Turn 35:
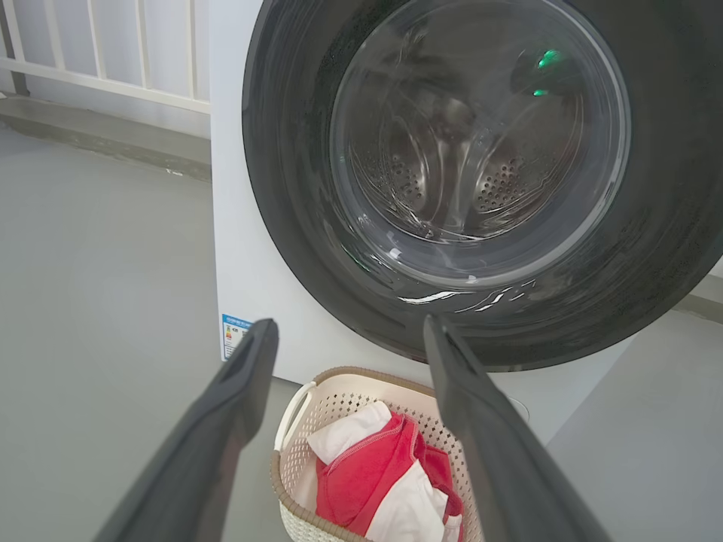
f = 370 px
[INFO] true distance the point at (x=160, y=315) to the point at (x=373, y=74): 0.582 meters.
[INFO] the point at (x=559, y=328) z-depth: 0.437 meters.
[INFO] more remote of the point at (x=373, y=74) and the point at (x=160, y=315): The point at (x=160, y=315).
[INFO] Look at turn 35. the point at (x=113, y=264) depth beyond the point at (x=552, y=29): 0.435 meters.
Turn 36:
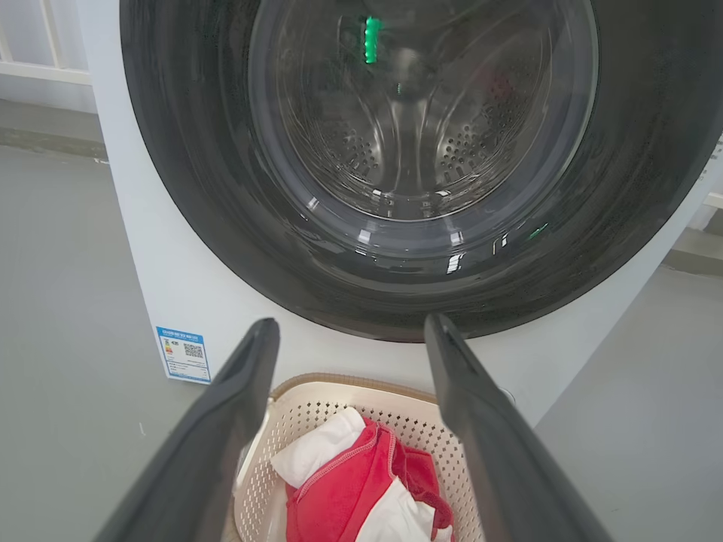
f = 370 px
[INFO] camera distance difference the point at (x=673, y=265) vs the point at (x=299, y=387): 0.679 meters.
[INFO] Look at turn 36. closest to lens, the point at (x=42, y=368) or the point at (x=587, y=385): The point at (x=42, y=368).
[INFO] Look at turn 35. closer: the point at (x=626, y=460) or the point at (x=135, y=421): The point at (x=135, y=421).
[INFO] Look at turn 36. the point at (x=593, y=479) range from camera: 0.560 meters.
